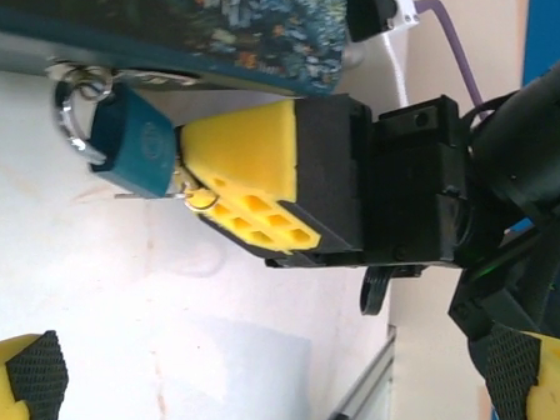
If I'm looking through this camera, how far away is the padlock at <131, 140>, in mm? Digits only.
Answer:
136
Camera-to-key at <183, 180> range, in mm? Digits only.
Answer:
162
Which one's further back, the spot at <175, 285> or the spot at <388, 313>?
Answer:
spot at <388, 313>
What's the distance between the padlock at <131, 140> and the key at <183, 180>, in mm? Digits only.
Answer:
29
closer one? the spot at <304, 33> / the spot at <181, 358>
Answer:
spot at <304, 33>
Say the depth of the spot at <54, 61>. Answer in mm. Digits only.
Answer:
107
I want to know how far the spot at <465, 326> is from the camera. Answer in mm. Digits only.
Answer:
253
How far does the camera sit from the spot at <130, 198>, in mm? Digits only.
Answer:
190
